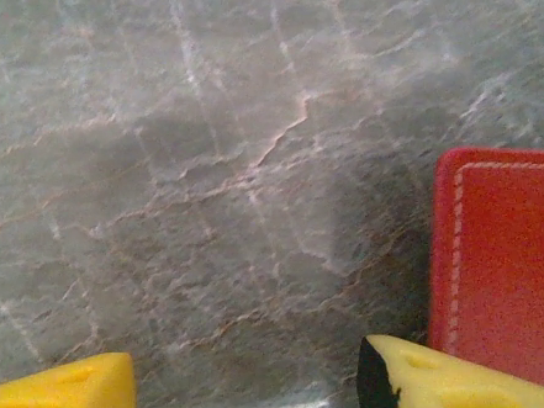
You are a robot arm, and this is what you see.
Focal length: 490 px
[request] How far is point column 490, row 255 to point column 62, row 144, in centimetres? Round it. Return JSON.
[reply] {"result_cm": 9}
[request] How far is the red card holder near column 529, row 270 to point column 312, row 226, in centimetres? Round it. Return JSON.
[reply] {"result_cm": 5}
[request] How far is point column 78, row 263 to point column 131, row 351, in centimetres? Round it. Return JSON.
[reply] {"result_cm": 2}
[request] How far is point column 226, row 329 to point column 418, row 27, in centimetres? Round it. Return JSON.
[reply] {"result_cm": 8}
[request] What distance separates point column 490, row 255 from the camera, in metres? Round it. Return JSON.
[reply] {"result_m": 0.11}
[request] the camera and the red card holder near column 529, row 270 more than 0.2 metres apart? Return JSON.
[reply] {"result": false}
